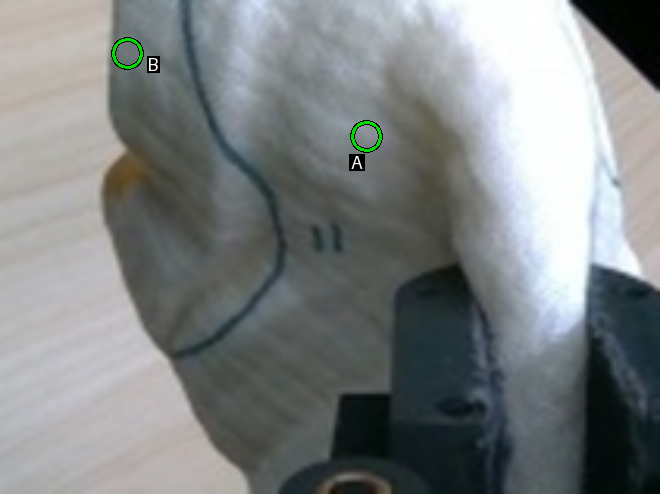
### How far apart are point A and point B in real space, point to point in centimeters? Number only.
3.3

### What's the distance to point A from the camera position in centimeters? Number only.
10.3

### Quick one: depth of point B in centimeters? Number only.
11.7

